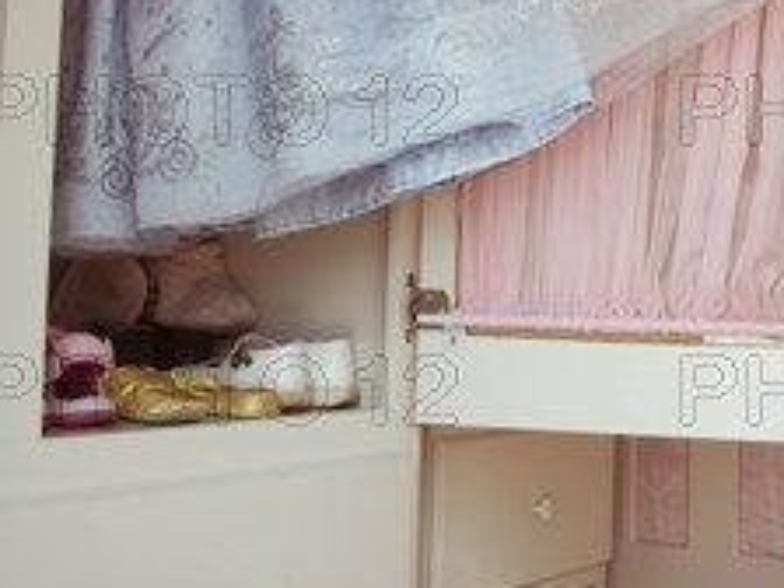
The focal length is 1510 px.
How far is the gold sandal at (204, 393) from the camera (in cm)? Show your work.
Opposite edges: (107, 396), (275, 396)
Actual size parallel to the image plane ≈ 15.6 cm
Size in the image = 275 - 107 = 168 px
Depth = focal length × actual size / size in the image = 1510 × 15.6 / 168 = 140.2 cm
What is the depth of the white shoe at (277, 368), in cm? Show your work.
Opposite edges: (172, 373), (358, 378)
Actual size parallel to the image plane ≈ 18.8 cm
Size in the image = √((358 - 172)² + (378 - 373)²) = 186 px
Depth = focal length × actual size / size in the image = 1510 × 18.8 / 186 = 152.6 cm
